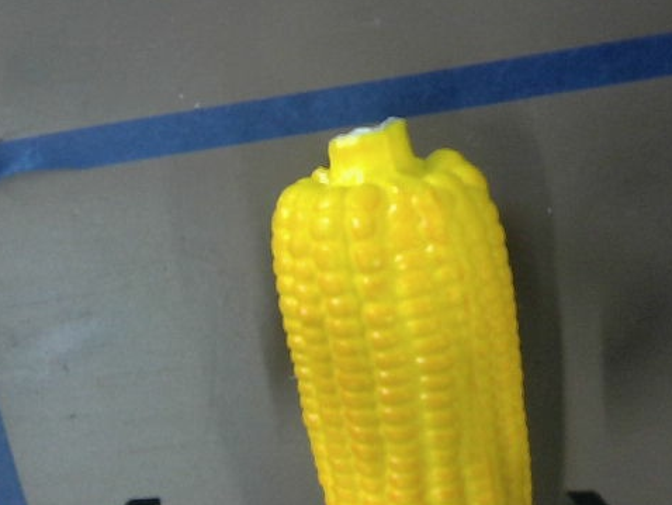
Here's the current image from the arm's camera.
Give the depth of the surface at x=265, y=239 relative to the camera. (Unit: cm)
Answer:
Maybe 16.9 centimeters.
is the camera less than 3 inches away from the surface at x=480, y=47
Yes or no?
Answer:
no
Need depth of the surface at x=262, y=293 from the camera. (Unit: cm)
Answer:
17.2 centimeters or so.
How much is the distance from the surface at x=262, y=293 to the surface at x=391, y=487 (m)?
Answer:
0.062 meters
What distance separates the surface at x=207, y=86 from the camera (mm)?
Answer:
I'd estimate 160 millimeters.
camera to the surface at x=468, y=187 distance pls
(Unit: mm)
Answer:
The surface at x=468, y=187 sits about 133 millimeters away.
